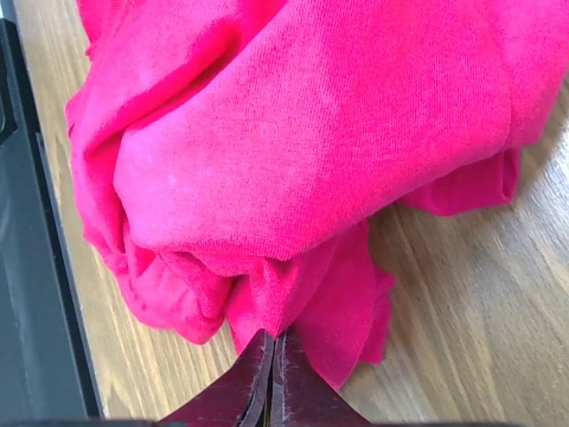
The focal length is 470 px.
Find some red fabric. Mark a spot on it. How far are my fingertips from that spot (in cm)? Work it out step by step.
Where the fingertips would meet: at (277, 338), depth ~ 14.9 cm
Red fabric: at (245, 122), depth ~ 11.5 cm
Ahead = object depth - fingertip depth = 11.5 - 14.9 = -3.4 cm
Right of the fingertips ~ -0.7 cm
Down from the fingertips ~ -5.7 cm
Straight-line distance = sqrt(ahead**2 + right**2 + down**2) = sqrt((-3.4)**2 + (-0.7)**2 + (-5.7)**2) = 6.7 cm
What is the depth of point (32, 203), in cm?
36.0
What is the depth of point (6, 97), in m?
0.379
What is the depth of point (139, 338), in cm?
28.3
